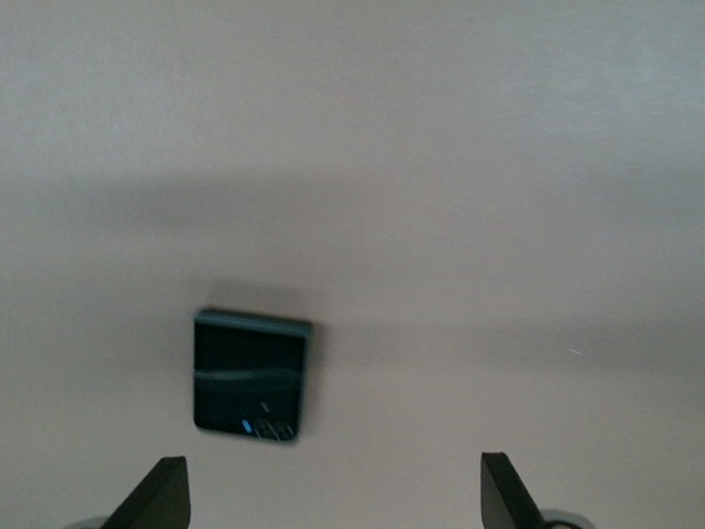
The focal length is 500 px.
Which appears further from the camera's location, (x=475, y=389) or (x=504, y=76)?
(x=475, y=389)

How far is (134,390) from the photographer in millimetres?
334

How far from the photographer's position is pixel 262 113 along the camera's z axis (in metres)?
0.283

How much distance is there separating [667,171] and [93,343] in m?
0.364

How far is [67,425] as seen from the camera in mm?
347

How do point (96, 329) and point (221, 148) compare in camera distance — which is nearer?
point (221, 148)

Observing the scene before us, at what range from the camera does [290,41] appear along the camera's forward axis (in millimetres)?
273

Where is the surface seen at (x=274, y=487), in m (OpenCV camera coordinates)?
(-0.055, 0.156, 0.342)

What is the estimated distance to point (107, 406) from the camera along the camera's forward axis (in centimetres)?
33.9

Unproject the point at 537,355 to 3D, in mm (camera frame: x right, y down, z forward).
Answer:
(114, 56, 301)

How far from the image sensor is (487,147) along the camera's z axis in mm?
275

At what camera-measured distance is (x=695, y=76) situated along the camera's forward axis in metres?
0.256

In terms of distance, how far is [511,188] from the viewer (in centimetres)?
27.9

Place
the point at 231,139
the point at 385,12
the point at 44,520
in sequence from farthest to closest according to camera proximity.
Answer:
the point at 44,520, the point at 231,139, the point at 385,12

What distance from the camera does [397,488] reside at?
1.094 ft

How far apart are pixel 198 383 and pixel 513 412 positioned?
0.201m

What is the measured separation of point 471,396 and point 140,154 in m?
0.249

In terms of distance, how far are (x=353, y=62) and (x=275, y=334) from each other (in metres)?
0.160

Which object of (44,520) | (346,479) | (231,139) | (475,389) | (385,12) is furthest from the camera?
(44,520)

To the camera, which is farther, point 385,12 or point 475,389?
point 475,389

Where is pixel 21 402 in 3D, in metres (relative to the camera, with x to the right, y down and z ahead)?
(-0.230, 0.096, 0.345)

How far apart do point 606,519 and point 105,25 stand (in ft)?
1.429

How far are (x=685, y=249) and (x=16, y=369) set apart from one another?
431 mm
